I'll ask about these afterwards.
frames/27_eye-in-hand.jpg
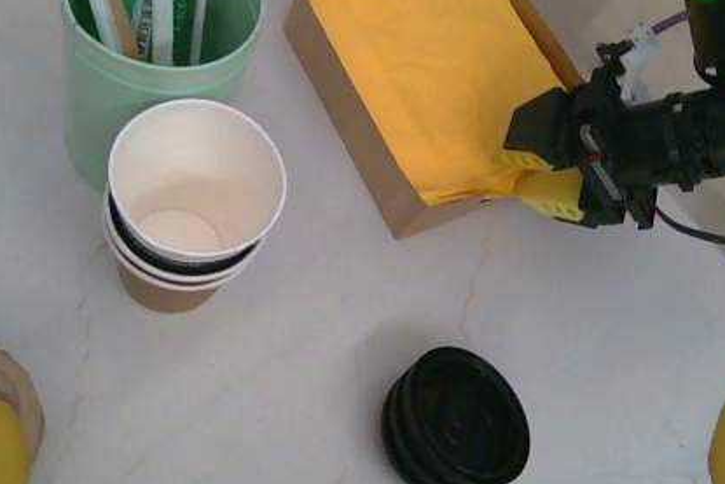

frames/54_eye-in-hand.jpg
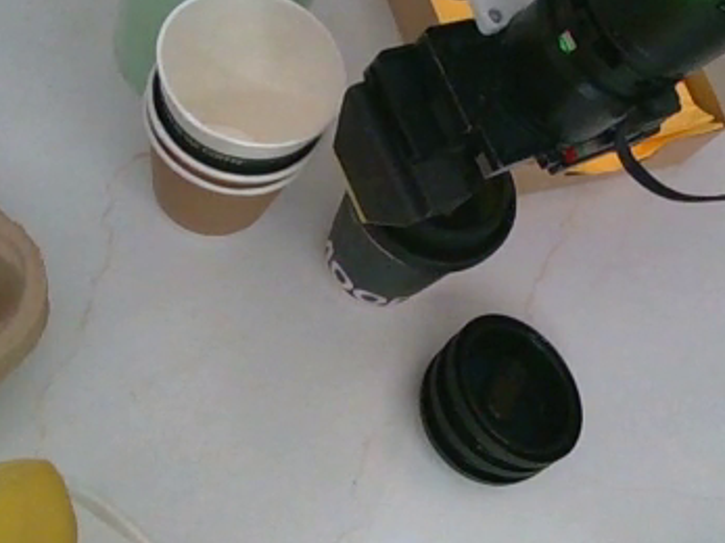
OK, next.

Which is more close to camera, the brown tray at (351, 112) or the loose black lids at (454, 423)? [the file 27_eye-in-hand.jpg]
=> the loose black lids
